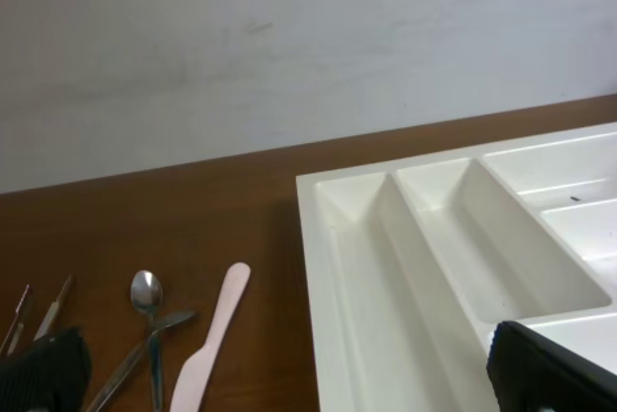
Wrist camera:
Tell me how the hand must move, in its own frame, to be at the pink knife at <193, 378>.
left: 2.8in / down: 6.9in / forward: 5.6in
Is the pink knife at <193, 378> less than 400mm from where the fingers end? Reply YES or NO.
YES
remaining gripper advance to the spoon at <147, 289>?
~8.8in
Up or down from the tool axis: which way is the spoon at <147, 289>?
down
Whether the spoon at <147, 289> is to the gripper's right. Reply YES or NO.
NO
